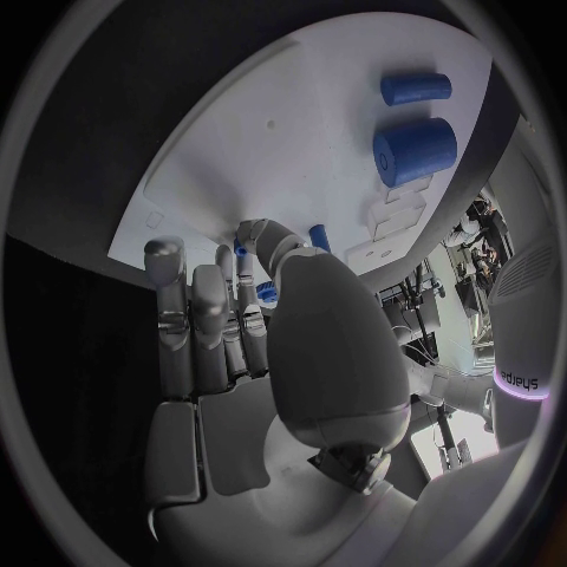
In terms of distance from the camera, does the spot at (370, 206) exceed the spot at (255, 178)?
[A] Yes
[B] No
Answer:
[A]
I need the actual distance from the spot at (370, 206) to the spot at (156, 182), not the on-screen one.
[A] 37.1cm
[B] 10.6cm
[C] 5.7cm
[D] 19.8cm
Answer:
[D]
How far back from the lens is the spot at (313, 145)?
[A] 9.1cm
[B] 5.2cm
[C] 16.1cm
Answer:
[A]
